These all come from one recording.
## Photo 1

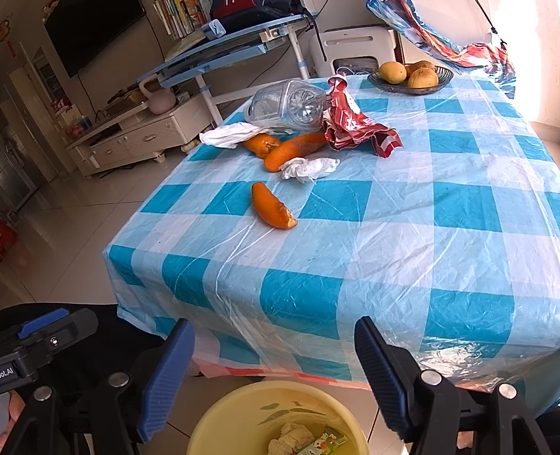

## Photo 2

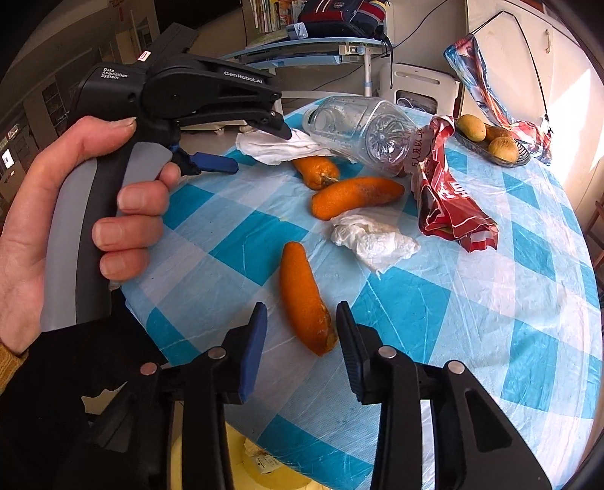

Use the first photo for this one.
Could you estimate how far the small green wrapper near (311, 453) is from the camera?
approx. 14.1 inches
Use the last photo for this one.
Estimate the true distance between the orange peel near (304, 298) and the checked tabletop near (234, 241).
approx. 3.2 inches
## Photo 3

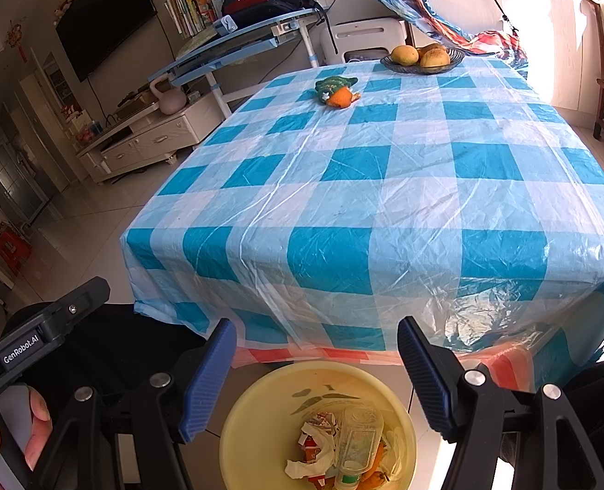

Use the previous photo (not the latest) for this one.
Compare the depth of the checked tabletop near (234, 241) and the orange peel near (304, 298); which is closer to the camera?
the orange peel
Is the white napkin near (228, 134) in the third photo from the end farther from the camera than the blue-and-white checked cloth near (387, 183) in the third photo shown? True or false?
true
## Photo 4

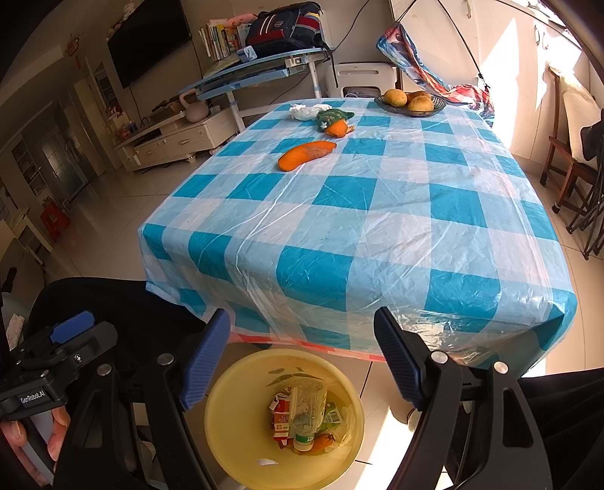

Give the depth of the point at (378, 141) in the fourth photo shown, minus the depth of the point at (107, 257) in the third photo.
-36.3 inches
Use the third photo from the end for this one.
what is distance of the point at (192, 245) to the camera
approx. 6.7 inches
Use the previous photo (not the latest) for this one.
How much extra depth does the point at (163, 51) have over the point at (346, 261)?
approx. 47.9 inches
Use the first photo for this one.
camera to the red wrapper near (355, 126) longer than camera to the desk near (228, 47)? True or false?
false
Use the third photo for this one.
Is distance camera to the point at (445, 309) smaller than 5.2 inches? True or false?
false
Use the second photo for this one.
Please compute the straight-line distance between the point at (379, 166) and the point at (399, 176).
approx. 1.7 inches
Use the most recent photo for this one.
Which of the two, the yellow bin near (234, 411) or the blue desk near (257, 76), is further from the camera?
the blue desk
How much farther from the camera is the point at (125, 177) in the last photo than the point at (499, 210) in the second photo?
74.3 inches
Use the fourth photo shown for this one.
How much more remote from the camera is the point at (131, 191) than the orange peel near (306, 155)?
approx. 54.1 inches
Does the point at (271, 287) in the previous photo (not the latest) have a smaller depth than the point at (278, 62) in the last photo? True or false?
true
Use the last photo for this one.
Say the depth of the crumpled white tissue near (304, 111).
approx. 14.3 inches
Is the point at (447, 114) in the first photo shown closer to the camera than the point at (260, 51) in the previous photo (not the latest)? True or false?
true
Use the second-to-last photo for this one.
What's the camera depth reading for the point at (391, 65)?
approx. 15.1 inches
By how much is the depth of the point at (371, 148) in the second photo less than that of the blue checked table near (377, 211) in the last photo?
1.1 inches
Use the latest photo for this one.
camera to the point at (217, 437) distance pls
approx. 9.3 inches
